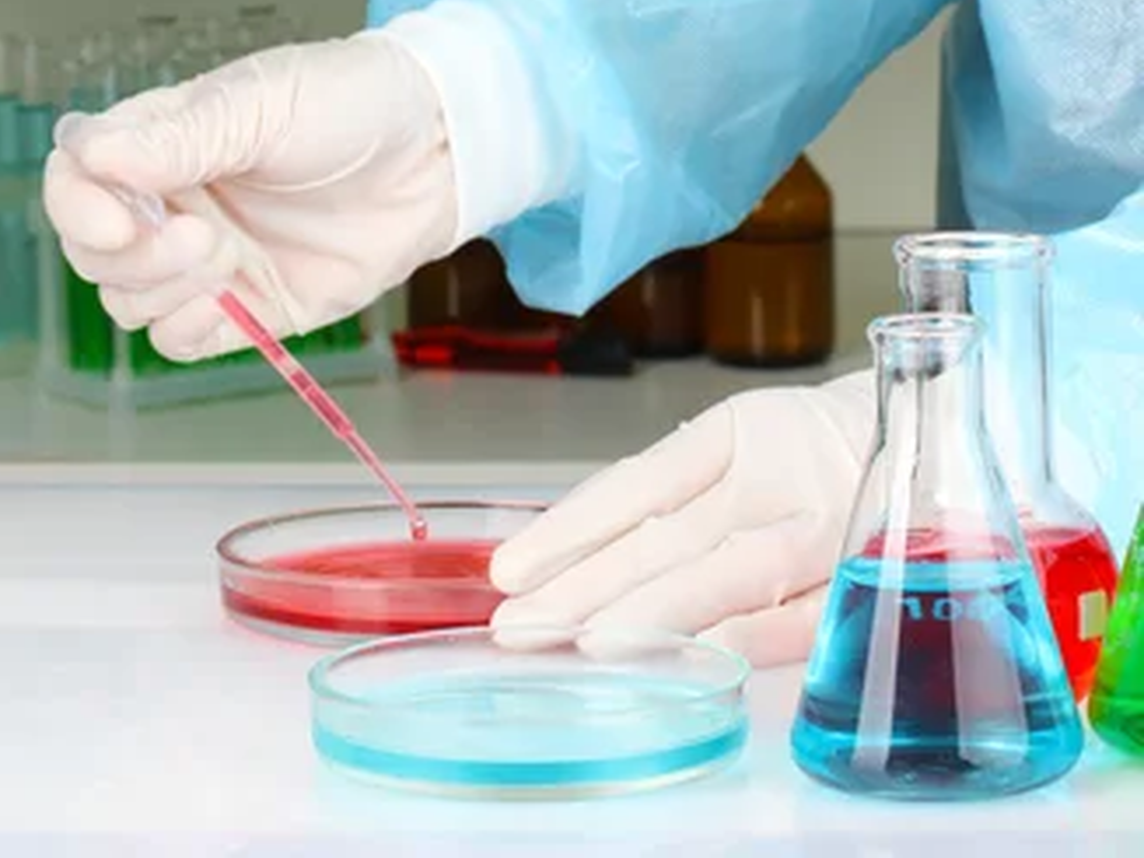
### Length of the petri dish seen at (530,712) (longest side)?
[A] 4.7 cm
[B] 9.4 cm
[C] 19.1 cm
[D] 2.3 cm
B

### I need to know which is larger in reality, the erlenmeyer flask seen at (935,604) or the test tube seen at (75,292).
[A] the erlenmeyer flask
[B] the test tube
B

### Between the erlenmeyer flask seen at (935,604) and the test tube seen at (75,292), what's the distance?
[A] 48.2 cm
[B] 70.9 cm
[C] 104.3 cm
[D] 32.8 cm
C

### Quick check: width of the pipette?
0.6 cm

### I'm curious how long the flask with red liquid seen at (1023,418) is.
[A] 20.9 cm
[B] 5.2 cm
[C] 10.4 cm
[D] 2.6 cm
C

